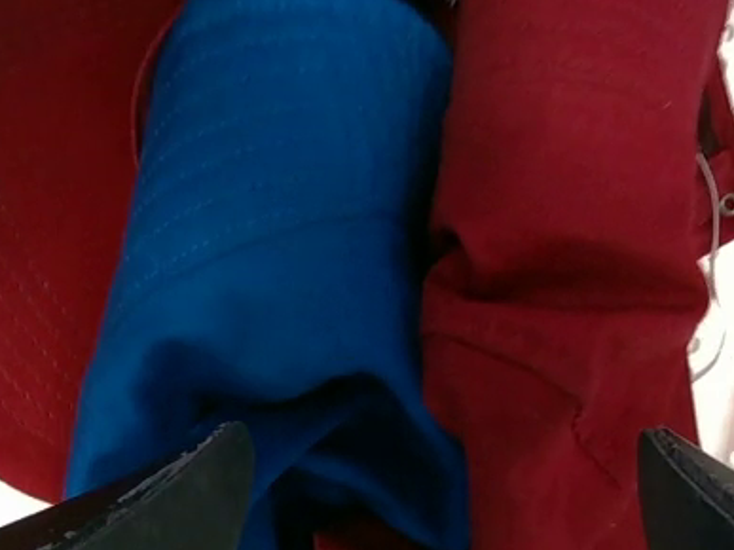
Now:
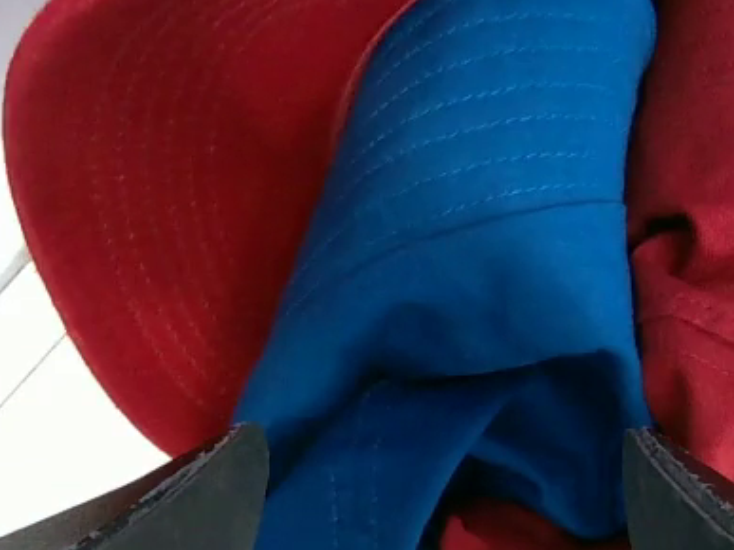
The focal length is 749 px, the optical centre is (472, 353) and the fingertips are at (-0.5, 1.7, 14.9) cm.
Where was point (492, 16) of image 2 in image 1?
[216, 47]
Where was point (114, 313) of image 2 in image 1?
out of view
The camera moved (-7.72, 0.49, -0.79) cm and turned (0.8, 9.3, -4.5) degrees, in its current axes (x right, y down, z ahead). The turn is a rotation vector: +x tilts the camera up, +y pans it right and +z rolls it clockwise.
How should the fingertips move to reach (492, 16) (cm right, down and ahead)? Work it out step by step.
Same point in image 1: (216, 47)
Lens distortion: small
Without the rotation = (216, 47) rotated by (-0.8, -9.3, 4.5) degrees = (100, 13)
Shift in x = 100 - 492 = -392 px
Pixels from centre = 100 - 472 = -372 px
Depth = (focal length · move right - pixels from centre · move ahead) / shift = (749 · (-7.72) - (-372) · (-0.79)) / (-392) = (-5782.28 - 293.88) / (-392) = -6076.16 / (-392) = 15.5 cm
Right of the camera = (x - centre x) · depth / focal length = (492 - 472) · 15.5 / 749 = 0.4 cm
Down from the camera = (y - centre y) · depth / focal length = (16 - 353) · 15.5 / 749 = -7.0 cm
Offset = (right, down, depth) - fingertips = (0.4, -7.0, 15.5) - (-0.5, 1.7, 14.9) = (0.9, -8.7, 0.6) cm
Would the fingertips close on that exact spot? no
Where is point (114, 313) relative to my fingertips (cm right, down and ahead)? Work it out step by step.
Same point in image 1: out of view, so can't triangulate
Depth by eye ≈ 16.7 cm
Right of the camera = (x - centre x) · depth / focal length = (114 - 472) · 16.7 / 749 = -8.0 cm
Down from the camera = (y - centre y) · depth / focal length = (313 - 353) · 16.7 / 749 = -0.9 cm
Offset = (right, down, depth) - fingertips = (-8.0, -0.9, 16.7) - (-0.5, 1.7, 14.9) = (-7.5, -2.6, 1.8) cm
Would the fingertips close on that exact spot? no
